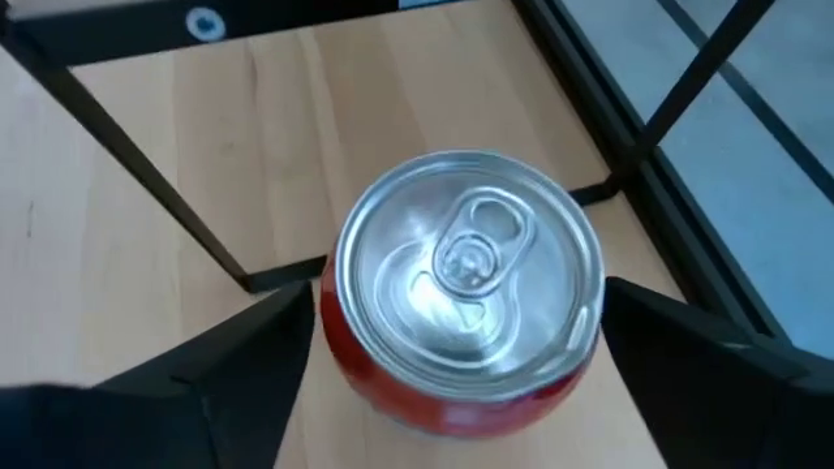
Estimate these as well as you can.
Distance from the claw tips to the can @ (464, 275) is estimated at 29 mm.
